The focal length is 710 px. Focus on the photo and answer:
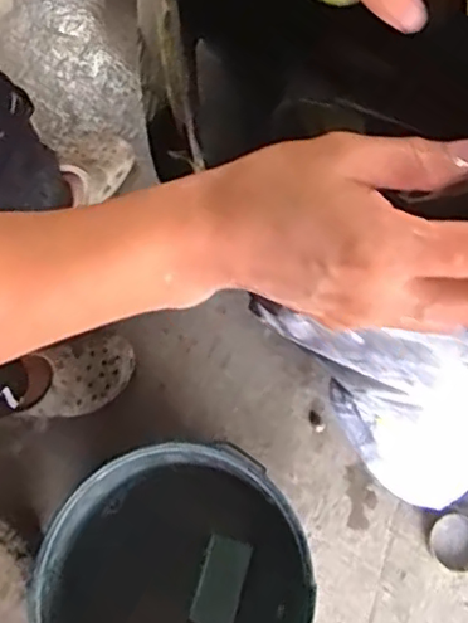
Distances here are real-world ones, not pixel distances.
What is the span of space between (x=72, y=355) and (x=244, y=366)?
0.273 m

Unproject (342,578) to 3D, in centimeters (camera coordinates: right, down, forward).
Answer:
(16.4, 38.4, 113.8)

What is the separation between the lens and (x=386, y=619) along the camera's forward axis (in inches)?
44.30

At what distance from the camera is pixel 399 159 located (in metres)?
0.288

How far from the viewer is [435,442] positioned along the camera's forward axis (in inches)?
35.59

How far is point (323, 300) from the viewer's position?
0.298 m

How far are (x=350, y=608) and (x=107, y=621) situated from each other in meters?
0.358

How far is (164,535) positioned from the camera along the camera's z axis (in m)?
1.053

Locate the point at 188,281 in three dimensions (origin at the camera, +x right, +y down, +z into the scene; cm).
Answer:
(-1.9, -1.5, 31.2)

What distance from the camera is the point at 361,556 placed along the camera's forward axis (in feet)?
3.748

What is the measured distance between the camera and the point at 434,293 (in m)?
0.286

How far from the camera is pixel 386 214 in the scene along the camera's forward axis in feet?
0.886

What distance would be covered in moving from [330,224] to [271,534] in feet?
2.809

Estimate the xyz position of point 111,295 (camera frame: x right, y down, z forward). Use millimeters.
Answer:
(-51, -9, 306)

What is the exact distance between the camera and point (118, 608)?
3.284 feet

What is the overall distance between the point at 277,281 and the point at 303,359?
0.899 m

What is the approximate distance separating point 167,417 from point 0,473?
0.882ft
